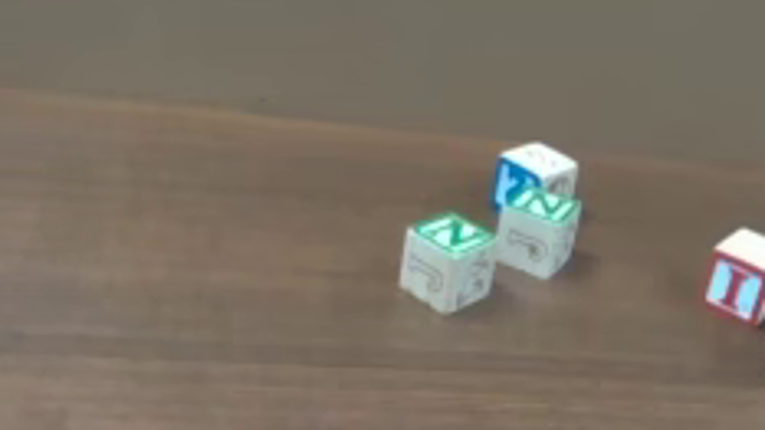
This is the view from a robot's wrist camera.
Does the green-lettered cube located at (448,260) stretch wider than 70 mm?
Nope.

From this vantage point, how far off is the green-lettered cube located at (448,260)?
449 mm.

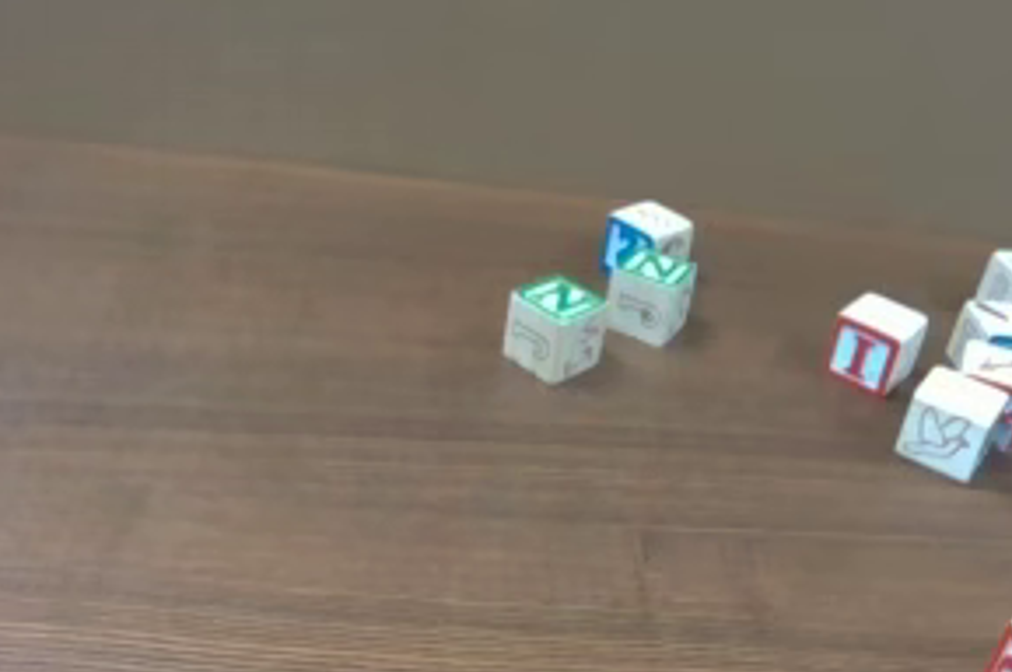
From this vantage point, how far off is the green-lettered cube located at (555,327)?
448 mm.

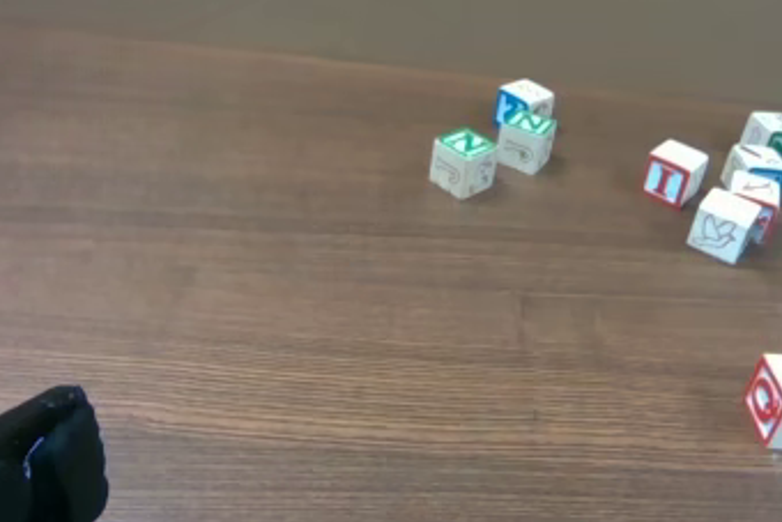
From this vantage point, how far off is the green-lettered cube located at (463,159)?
448 mm.

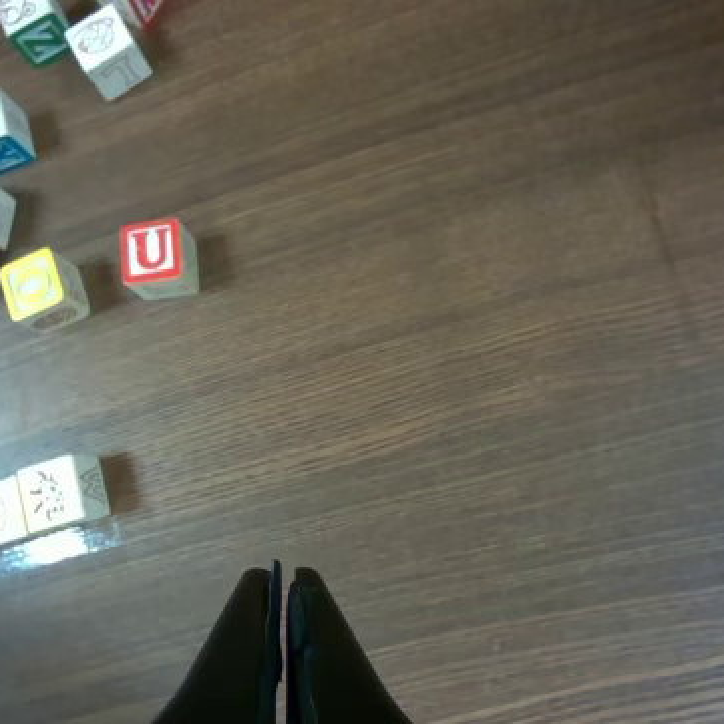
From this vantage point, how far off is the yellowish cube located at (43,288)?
321 mm.

